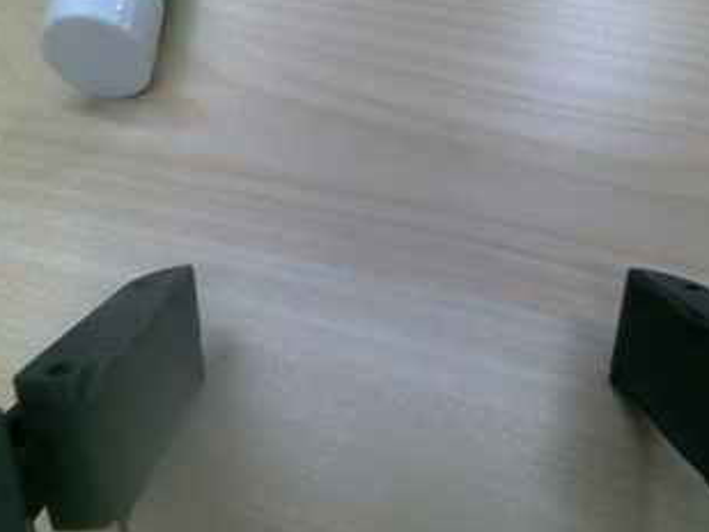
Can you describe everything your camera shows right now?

I see a pale surface with a wood grain, and my two dark gripper fingers are spread apart on either side of the view. A white cylindrical object with a ridged side is partly visible at the top left. The area between my fingers is empty.

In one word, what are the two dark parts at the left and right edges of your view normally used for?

Gripping

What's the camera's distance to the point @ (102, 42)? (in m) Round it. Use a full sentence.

From the viewpoint of this photo, the point @ (102, 42) is 0.13 meters away.

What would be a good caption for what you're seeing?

An open robot gripper hovers over a light wood-grain surface with a white cylinder near the corner.

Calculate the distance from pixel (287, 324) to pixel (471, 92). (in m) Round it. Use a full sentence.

Pixel (471, 92) lies at a distance from pixel (287, 324) of about 0.09 meters.

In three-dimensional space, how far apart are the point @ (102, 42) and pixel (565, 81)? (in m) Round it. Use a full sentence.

As the crow flies, the point @ (102, 42) to pixel (565, 81) is 0.13 meters.

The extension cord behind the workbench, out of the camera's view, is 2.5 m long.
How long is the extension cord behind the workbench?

It's 2.5 m long.

